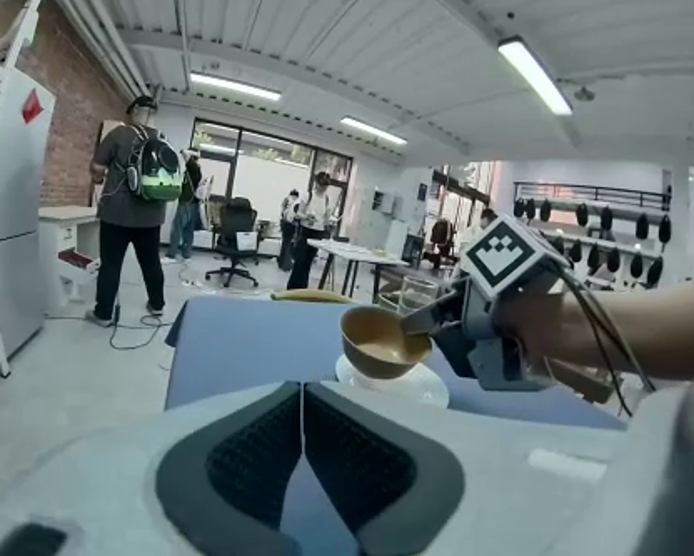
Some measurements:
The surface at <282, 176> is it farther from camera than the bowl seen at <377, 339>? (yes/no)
yes

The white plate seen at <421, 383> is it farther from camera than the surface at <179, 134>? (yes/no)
no

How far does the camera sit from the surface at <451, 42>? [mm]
Its depth is about 1794 mm.

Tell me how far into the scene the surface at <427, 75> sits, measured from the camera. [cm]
244.5 cm or so.

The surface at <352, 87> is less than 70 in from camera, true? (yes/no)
no

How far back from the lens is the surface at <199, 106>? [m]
The surface at <199, 106> sits about 3.407 m away.

